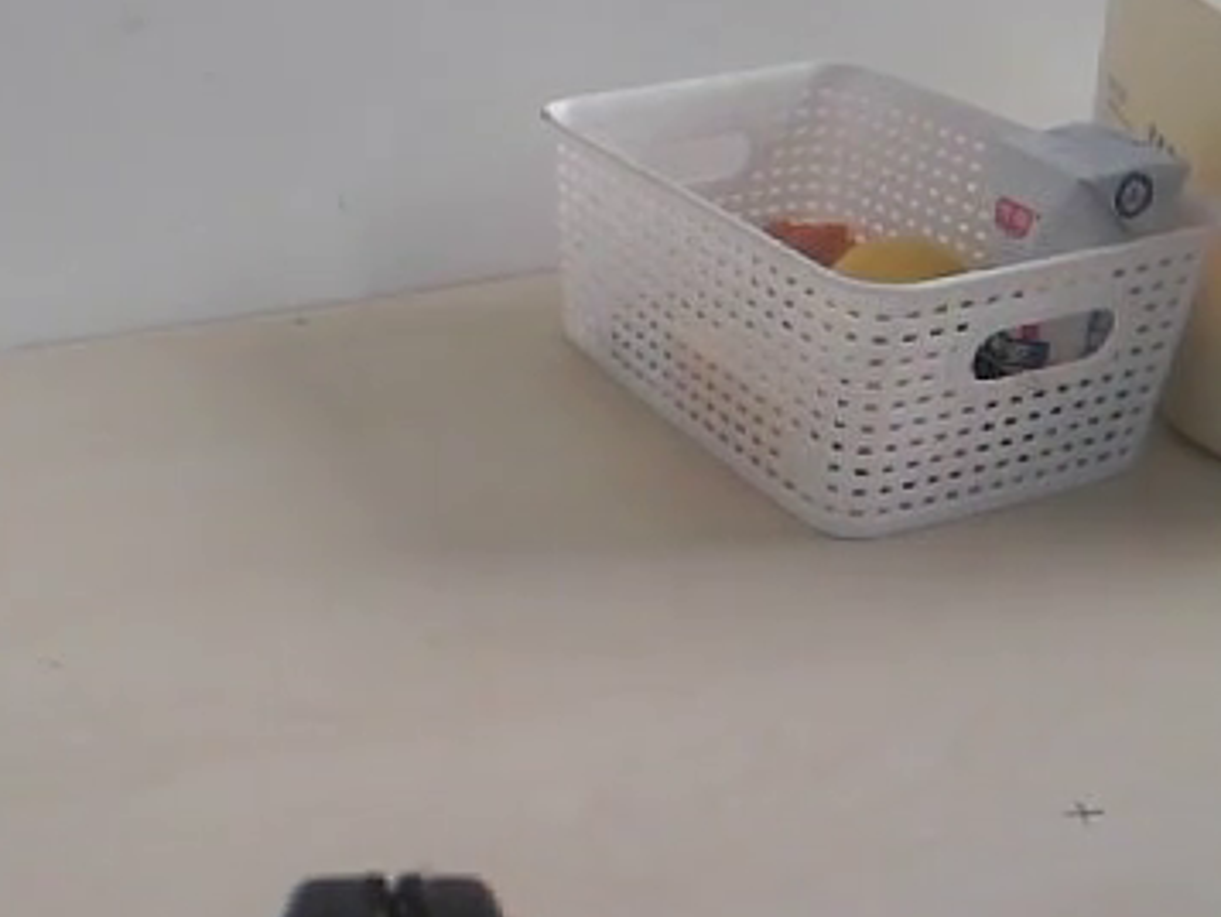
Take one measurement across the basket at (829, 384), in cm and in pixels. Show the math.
True span ~ 22.6 cm
Opposite edges: (558, 194), (1155, 414)
Span in pixels = sqrt((1155 - 558)**2 + (414 - 194)**2) = 636 px
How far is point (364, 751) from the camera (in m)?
0.45
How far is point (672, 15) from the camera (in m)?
0.70
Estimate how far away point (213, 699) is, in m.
0.47
